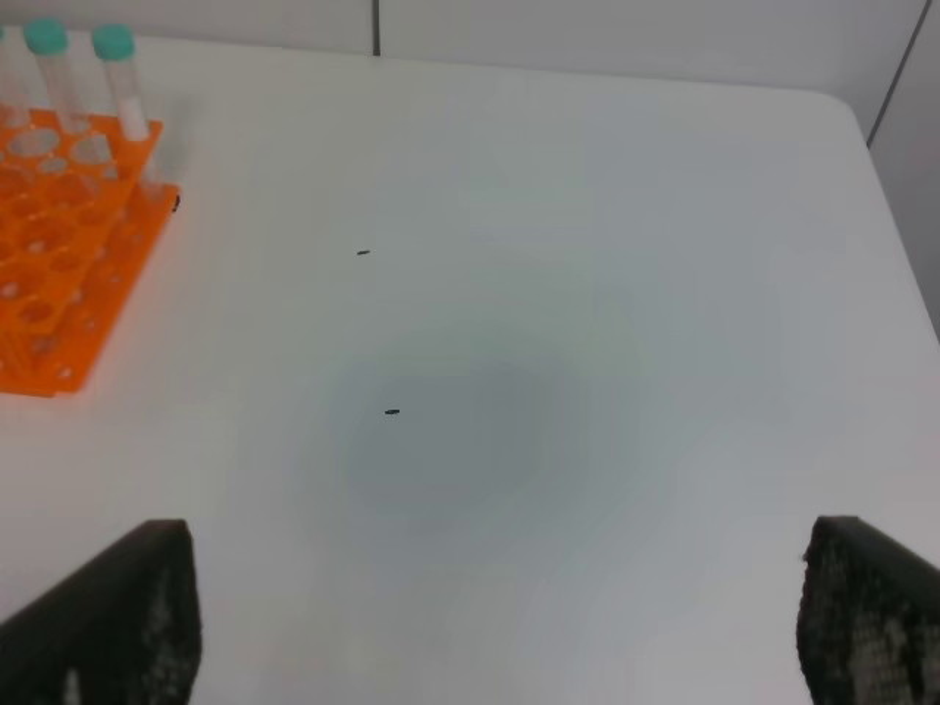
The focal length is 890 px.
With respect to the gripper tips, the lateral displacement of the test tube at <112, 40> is 17.9 cm to the left.
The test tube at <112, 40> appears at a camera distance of 47.3 cm.
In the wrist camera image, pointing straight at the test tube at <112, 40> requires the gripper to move up.
